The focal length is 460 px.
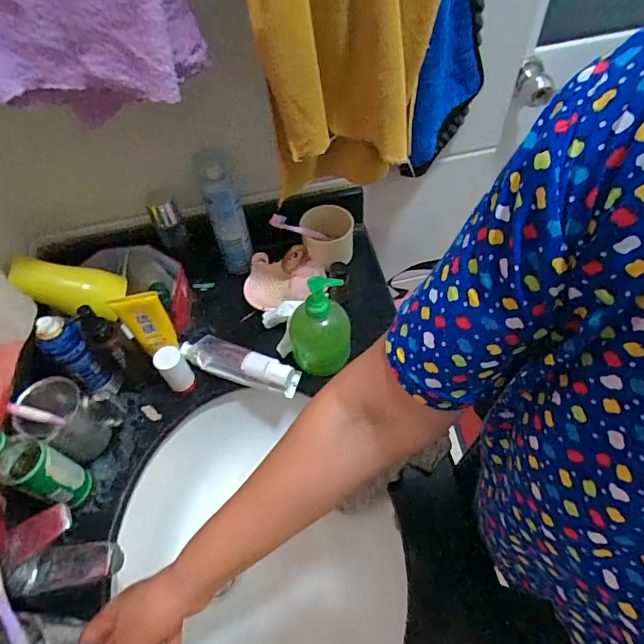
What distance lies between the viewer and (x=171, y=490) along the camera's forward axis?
683 millimetres

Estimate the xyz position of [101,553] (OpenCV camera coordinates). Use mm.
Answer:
(-218, 229, 454)

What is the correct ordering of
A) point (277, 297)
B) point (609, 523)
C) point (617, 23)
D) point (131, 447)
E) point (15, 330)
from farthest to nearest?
point (617, 23)
point (277, 297)
point (131, 447)
point (15, 330)
point (609, 523)

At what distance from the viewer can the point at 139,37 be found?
1.237 feet

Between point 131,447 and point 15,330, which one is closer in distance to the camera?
point 15,330

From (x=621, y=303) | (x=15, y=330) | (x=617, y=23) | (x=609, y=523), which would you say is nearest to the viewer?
(x=621, y=303)

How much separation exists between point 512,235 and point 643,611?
0.22 metres

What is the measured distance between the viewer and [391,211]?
2.752ft

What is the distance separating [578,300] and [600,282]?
2.1cm

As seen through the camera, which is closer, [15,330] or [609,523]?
[609,523]

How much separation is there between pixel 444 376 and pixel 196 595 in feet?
0.92

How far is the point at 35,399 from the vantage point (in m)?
0.54

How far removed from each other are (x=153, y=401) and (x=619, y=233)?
590 mm

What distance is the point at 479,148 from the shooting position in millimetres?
784

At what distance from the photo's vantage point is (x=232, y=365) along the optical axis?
0.64 meters

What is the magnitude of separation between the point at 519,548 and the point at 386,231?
2.075ft

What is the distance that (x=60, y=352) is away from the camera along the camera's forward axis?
1.800 feet

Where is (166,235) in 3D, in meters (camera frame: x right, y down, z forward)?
(-0.228, -0.127, 0.676)

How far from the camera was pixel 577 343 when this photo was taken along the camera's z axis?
243 mm

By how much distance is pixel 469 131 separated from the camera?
2.436 feet

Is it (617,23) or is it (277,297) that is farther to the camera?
(617,23)

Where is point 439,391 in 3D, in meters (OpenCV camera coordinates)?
(0.078, 0.046, 0.308)
